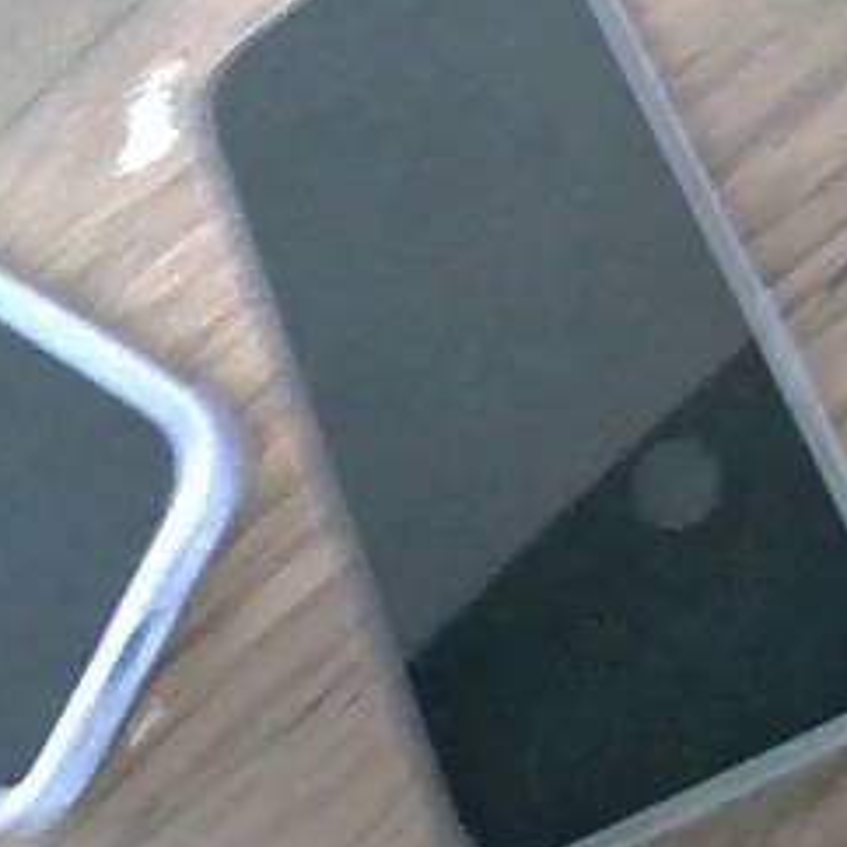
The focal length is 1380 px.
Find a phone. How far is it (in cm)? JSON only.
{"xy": [642, 593], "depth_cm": 18.4}
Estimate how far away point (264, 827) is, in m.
0.21
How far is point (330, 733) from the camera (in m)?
0.21
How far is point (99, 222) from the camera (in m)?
0.25
